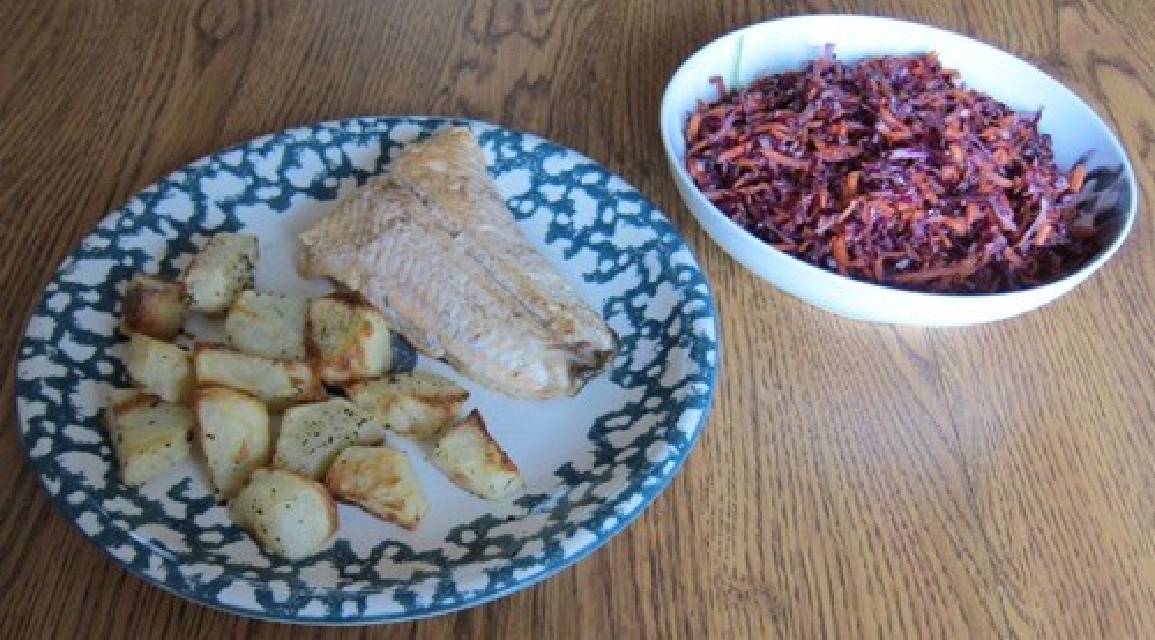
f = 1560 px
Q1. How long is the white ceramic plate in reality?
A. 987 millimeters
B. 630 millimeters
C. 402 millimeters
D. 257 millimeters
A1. D.

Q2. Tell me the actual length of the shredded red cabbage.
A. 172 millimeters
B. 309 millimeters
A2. A.

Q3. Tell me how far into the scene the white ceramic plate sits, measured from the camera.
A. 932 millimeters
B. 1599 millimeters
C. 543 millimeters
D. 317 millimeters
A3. C.

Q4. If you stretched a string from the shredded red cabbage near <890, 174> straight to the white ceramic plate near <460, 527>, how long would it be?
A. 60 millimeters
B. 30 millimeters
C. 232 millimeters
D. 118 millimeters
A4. C.

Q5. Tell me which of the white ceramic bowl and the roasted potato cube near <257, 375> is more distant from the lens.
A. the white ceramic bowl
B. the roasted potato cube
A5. A.

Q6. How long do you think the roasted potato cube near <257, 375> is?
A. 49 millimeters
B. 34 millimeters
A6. A.

